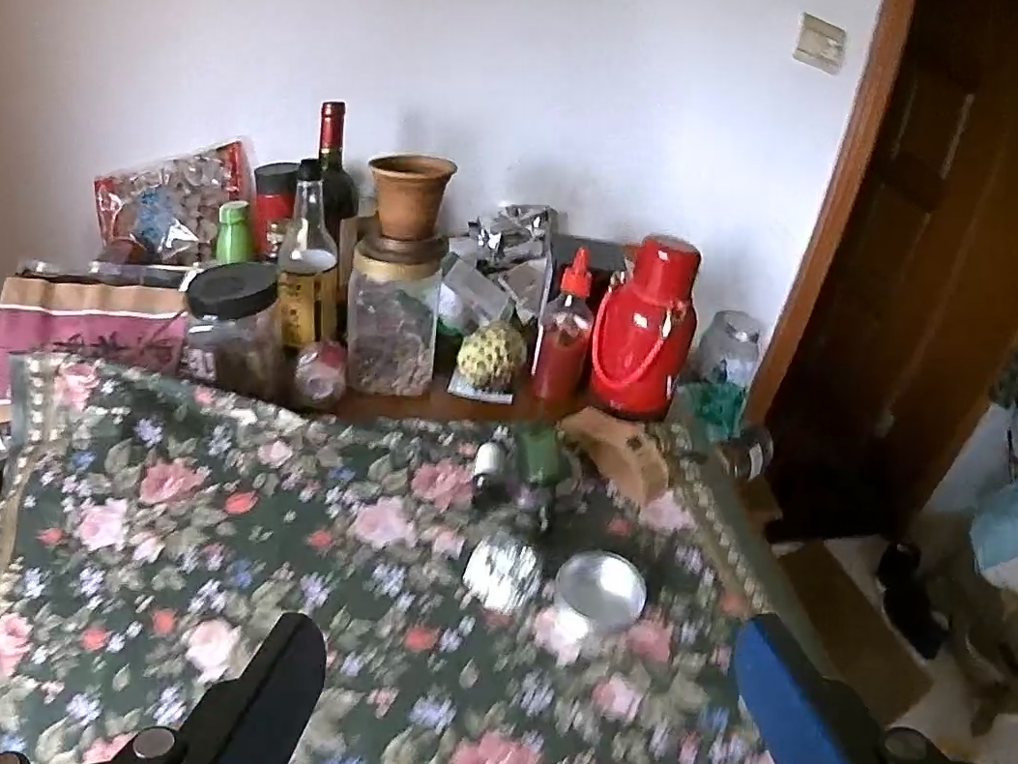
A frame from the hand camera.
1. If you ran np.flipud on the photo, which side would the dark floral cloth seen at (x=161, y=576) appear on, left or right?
left
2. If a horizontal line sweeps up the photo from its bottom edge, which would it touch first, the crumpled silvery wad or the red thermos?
the crumpled silvery wad
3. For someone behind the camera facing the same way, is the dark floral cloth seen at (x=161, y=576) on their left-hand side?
yes
